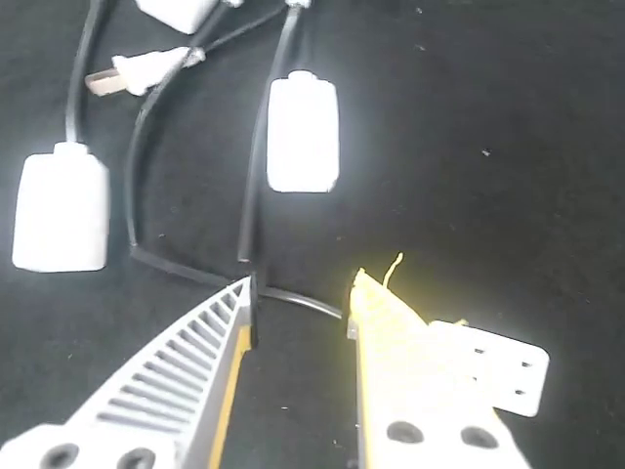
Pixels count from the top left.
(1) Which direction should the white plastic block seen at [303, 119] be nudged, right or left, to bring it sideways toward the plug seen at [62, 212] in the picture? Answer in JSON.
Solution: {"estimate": "left"}
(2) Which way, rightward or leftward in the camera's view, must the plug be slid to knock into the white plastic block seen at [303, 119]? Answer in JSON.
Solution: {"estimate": "rightward"}
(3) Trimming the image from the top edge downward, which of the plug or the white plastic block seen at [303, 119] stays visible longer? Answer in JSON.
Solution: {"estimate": "the plug"}
